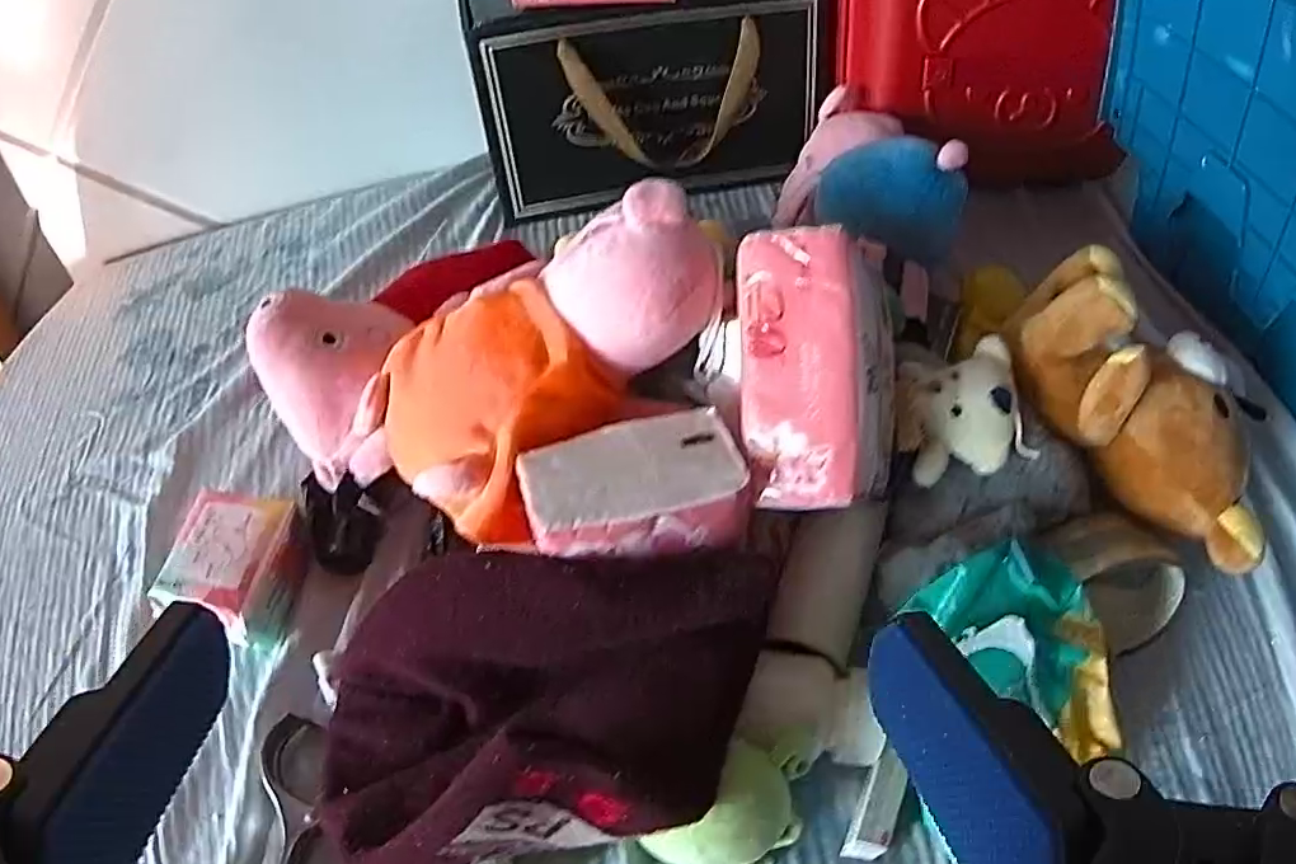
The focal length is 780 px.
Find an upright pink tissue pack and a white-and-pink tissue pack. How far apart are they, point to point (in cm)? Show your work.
Upright pink tissue pack: at (810, 366), depth ~ 31.1 cm
White-and-pink tissue pack: at (630, 483), depth ~ 31.8 cm
Gap across the image ~ 8.9 cm
Depth gap = 31.8 - 31.1 = 0.7 cm
Straight-line distance = sqrt(gap across the image**2 + depth gap**2) = sqrt(8.9**2 + 0.7**2) = 8.9 cm
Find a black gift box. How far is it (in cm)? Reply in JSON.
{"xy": [644, 114], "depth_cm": 58.0}
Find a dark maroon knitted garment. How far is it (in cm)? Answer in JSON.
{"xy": [541, 696], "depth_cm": 30.3}
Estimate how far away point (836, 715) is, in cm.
30.3
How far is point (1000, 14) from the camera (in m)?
0.470
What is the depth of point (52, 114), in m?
0.623
